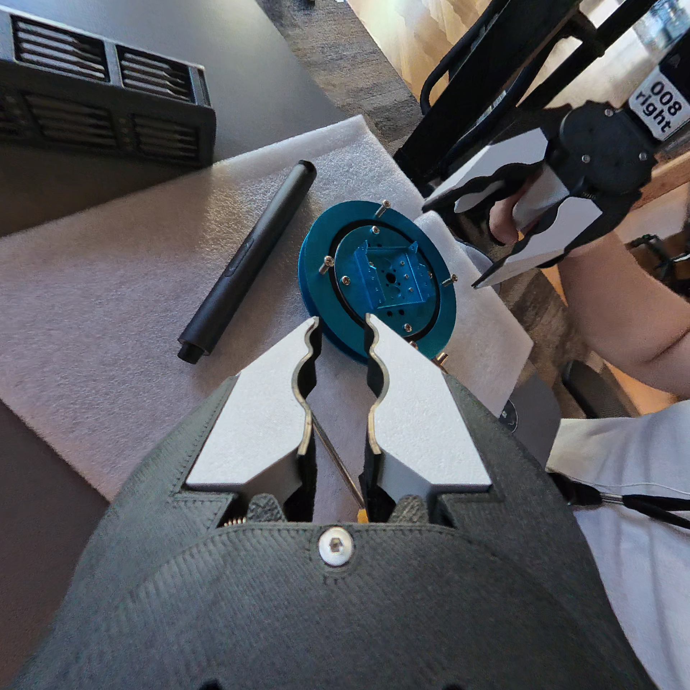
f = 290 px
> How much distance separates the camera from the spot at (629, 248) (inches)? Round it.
Roughly 108 in
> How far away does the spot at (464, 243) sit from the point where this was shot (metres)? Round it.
Roughly 0.31 m
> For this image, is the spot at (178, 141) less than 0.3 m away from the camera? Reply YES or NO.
YES
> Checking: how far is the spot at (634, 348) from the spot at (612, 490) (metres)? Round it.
Roughly 0.17 m
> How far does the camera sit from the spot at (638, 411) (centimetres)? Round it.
Roughly 199 cm
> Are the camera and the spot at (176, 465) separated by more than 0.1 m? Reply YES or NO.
NO
